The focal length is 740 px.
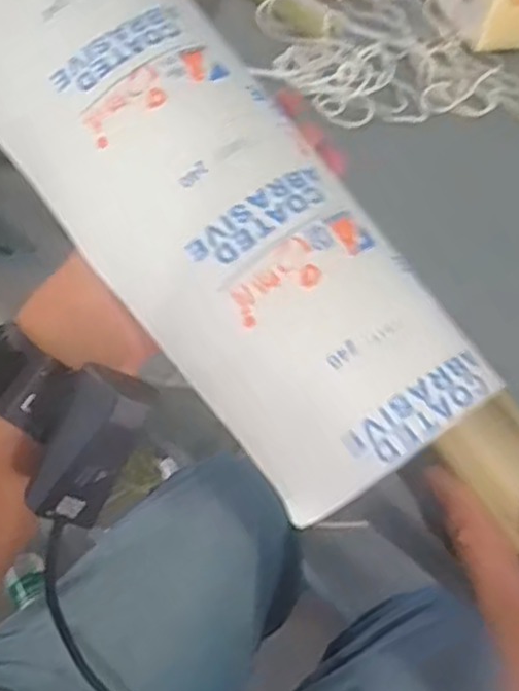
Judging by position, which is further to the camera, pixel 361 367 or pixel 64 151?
pixel 64 151

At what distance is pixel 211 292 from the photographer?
0.296 m

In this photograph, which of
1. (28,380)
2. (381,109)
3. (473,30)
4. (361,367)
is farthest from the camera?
(473,30)

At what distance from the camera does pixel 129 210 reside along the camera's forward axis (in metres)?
0.310

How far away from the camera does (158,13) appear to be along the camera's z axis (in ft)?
1.089

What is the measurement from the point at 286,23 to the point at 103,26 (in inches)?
11.57

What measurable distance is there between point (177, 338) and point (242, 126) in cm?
9.3

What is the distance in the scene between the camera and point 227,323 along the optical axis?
11.57 inches

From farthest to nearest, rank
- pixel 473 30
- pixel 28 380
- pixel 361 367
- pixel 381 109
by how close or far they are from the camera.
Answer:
pixel 473 30 > pixel 381 109 > pixel 28 380 > pixel 361 367

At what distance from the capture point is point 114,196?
0.313 meters

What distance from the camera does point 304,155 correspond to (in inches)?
12.58

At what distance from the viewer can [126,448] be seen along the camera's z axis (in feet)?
0.971

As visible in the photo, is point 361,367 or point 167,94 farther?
point 167,94

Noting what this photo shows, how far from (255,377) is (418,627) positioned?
0.397 meters

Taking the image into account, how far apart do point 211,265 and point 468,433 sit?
13.0 centimetres

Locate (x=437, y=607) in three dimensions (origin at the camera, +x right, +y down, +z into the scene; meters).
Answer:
(0.146, 0.218, 0.608)

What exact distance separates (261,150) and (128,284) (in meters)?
0.077

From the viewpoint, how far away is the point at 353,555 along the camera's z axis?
1.090m

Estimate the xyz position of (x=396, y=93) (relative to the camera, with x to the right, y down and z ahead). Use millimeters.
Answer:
(93, -173, 542)

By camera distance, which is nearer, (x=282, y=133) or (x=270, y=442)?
(x=270, y=442)

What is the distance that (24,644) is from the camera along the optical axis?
498 mm

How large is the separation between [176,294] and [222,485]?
1.220ft

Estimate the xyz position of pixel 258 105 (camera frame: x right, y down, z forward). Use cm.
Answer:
(-0.1, -10.2, 32.9)
